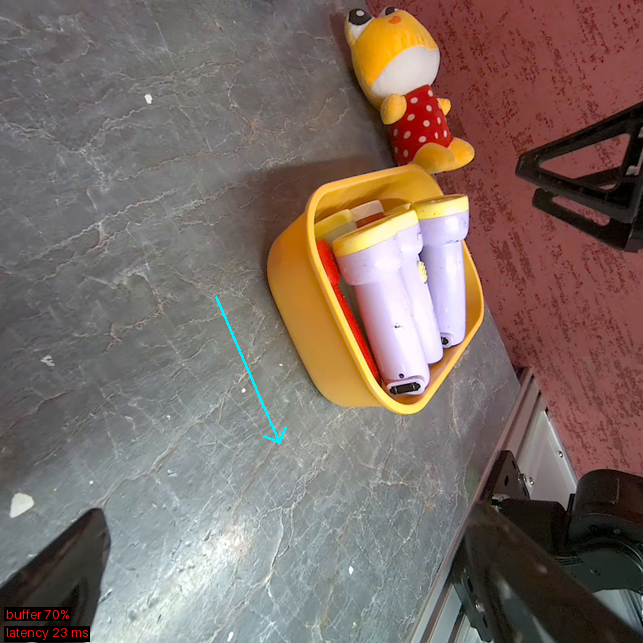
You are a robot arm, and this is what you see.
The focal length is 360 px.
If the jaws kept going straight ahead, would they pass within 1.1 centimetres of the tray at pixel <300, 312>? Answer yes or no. No
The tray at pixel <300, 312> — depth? 25.4 centimetres
